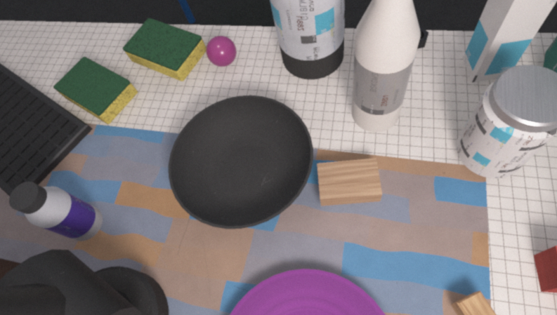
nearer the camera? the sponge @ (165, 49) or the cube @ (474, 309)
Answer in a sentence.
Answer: Between the sponge @ (165, 49) and the cube @ (474, 309), the one that comes first in depth is the cube.
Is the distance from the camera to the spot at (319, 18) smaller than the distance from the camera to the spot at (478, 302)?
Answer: Nope.
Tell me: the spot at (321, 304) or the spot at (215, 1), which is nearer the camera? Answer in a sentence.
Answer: From the camera's viewpoint, the closer of the spot at (321, 304) and the spot at (215, 1) is the spot at (321, 304).
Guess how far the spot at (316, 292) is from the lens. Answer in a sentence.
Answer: The z-distance from the camera to the spot at (316, 292) is 37.7 cm.
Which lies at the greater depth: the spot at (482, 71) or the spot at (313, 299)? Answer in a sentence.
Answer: Depth comparison of the spot at (482, 71) and the spot at (313, 299): the farther is the spot at (482, 71).
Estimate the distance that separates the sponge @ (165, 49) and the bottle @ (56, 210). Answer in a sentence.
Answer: Between the sponge @ (165, 49) and the bottle @ (56, 210), the distance is 26.3 cm.
